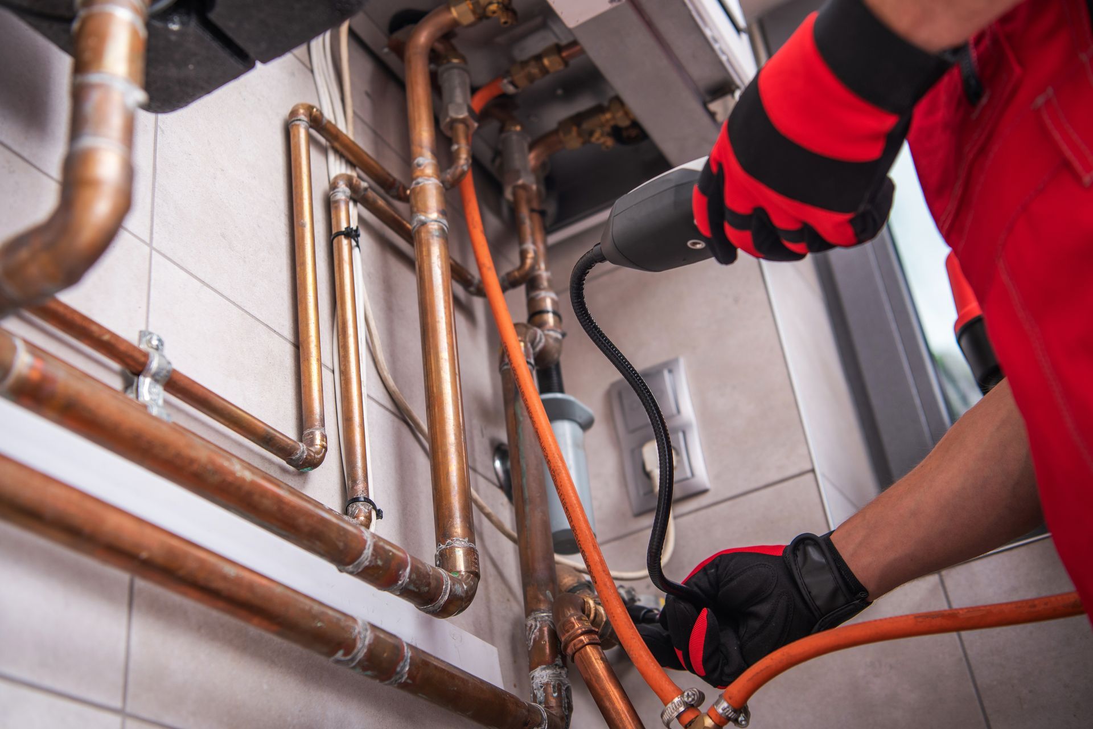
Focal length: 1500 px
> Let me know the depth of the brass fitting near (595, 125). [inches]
61.9 inches.
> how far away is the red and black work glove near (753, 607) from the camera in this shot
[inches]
44.2 inches.
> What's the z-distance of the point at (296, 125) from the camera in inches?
50.4 inches.
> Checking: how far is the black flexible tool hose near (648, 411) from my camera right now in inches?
44.9 inches.
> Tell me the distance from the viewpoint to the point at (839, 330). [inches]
64.2 inches.
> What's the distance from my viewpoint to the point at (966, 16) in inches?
33.7 inches.
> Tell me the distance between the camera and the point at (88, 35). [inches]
34.8 inches.
